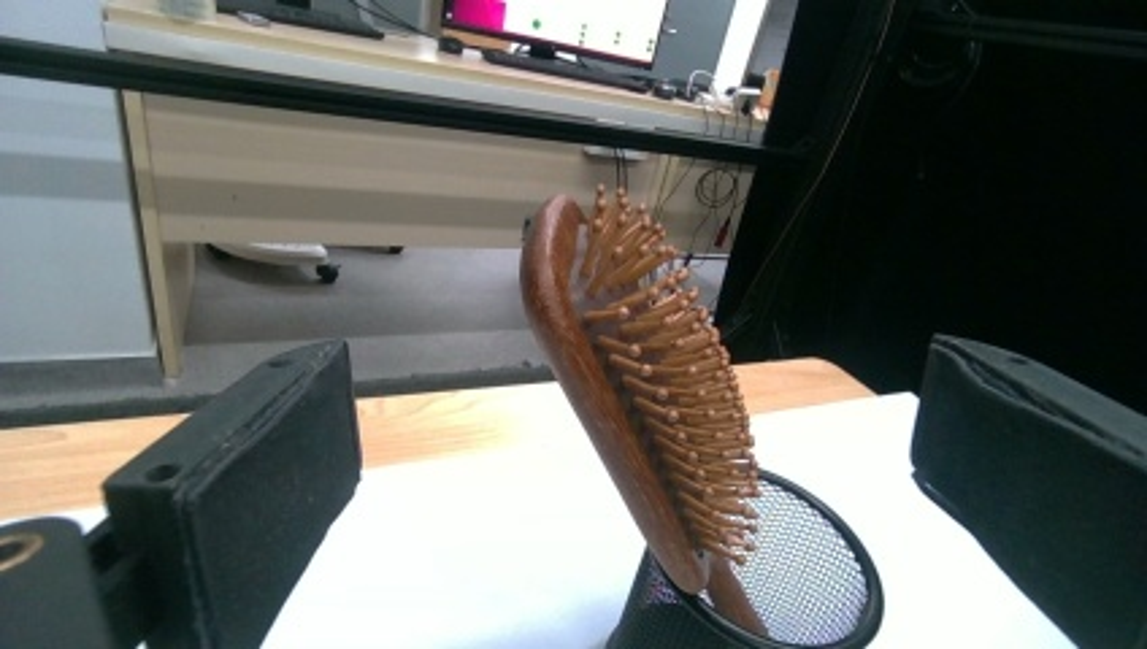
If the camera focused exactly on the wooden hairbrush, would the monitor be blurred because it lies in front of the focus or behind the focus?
behind the focus

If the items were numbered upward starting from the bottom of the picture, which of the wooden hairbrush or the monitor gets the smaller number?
the wooden hairbrush

